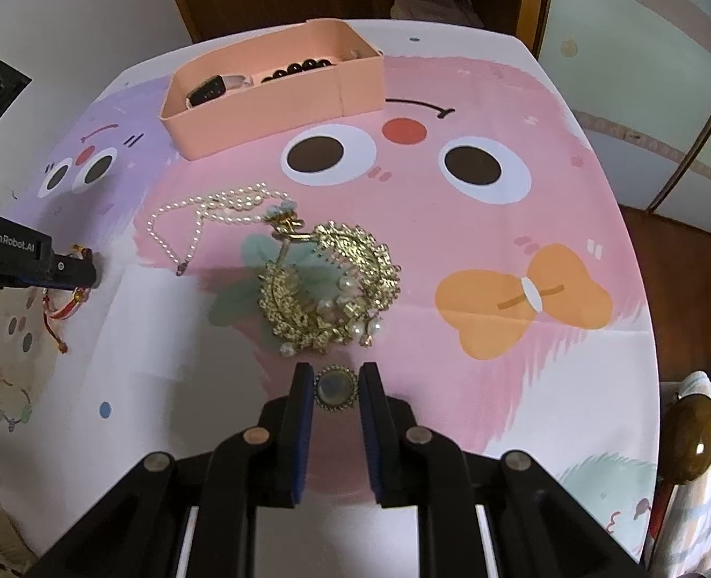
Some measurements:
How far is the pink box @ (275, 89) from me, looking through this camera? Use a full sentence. The z-distance from the camera to the pink box @ (275, 89) is 0.199 metres.
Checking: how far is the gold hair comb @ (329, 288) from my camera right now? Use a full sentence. Measured from the camera, the gold hair comb @ (329, 288) is 0.169 metres away.
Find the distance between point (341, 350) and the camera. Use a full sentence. The distance between the camera and point (341, 350) comes out to 0.156 metres.
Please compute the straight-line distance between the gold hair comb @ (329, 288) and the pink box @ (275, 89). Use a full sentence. The distance from the gold hair comb @ (329, 288) to the pink box @ (275, 89) is 0.152 metres.
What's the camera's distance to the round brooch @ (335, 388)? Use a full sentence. From where the picture was taken, the round brooch @ (335, 388) is about 0.125 metres away.
